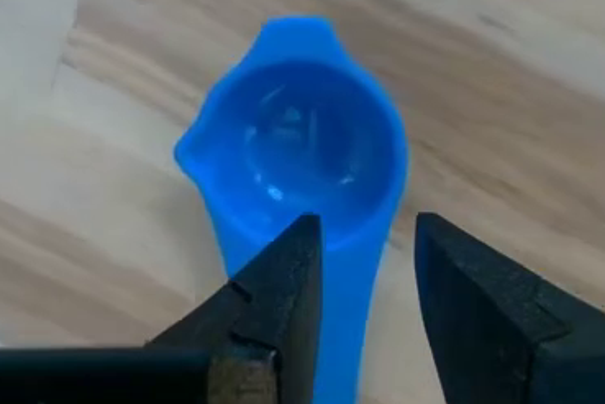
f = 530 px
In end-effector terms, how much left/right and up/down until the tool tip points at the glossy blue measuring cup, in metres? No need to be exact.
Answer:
left by 0.02 / up by 0.01
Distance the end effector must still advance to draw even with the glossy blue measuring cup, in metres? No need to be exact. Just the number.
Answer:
0.04
